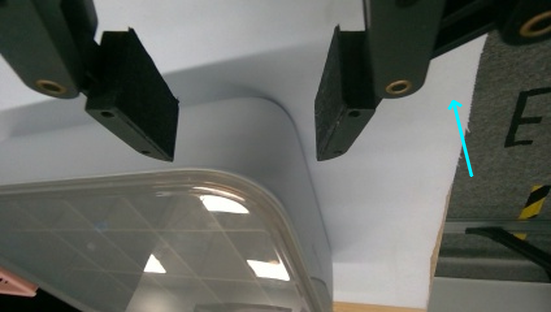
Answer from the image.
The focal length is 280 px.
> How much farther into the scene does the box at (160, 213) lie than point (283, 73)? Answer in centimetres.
~3.5 centimeters
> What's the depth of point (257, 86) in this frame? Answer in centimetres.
~18.2 centimeters
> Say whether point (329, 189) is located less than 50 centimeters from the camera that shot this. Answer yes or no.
Yes
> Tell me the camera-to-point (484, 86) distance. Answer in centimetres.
~76.2 centimeters
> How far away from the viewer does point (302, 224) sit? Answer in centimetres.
~17.2 centimeters
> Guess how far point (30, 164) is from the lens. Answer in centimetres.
~19.5 centimeters
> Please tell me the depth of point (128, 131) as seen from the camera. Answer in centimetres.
~8.1 centimeters
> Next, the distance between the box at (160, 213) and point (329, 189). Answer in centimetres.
~13.4 centimeters
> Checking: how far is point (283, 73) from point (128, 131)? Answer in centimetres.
~11.2 centimeters
